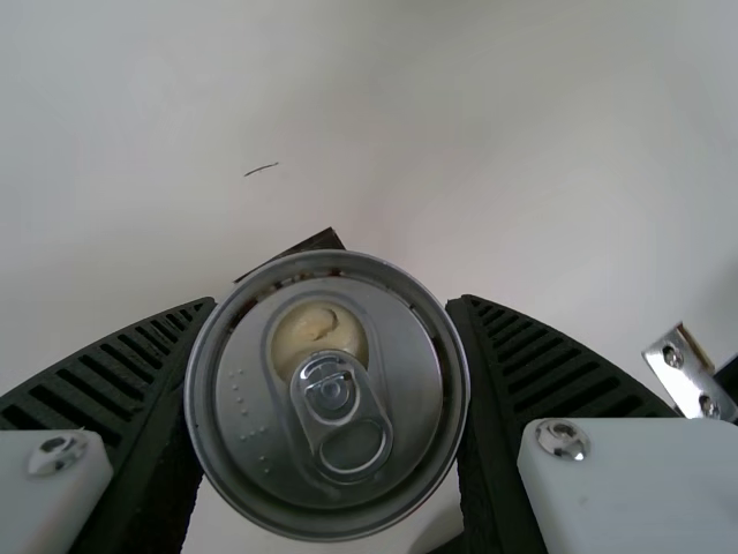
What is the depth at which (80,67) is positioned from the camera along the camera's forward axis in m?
0.292

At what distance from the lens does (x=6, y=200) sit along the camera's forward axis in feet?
0.892

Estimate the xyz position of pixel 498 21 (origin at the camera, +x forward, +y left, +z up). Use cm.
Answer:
(33.1, -9.6, 18.4)

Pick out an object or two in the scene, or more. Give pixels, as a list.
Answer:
- can (398, 398)

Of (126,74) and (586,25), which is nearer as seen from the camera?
(126,74)

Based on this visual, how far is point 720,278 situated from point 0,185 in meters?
0.477

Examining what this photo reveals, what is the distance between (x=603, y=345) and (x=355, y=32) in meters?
0.273

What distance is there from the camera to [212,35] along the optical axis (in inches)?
12.03

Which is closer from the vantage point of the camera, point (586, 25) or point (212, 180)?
point (212, 180)

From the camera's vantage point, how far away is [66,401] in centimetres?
8.1

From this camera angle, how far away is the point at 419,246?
293 mm

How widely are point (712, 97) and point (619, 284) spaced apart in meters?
0.171

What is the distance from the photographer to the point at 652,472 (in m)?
0.063

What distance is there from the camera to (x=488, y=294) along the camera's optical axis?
29.2 cm

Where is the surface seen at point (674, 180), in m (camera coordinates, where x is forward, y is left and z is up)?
(0.322, -0.220, 0.064)

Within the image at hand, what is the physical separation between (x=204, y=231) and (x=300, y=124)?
9.5cm

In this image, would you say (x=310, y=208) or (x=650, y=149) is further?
(x=650, y=149)

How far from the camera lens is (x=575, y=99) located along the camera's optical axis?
1.069 ft
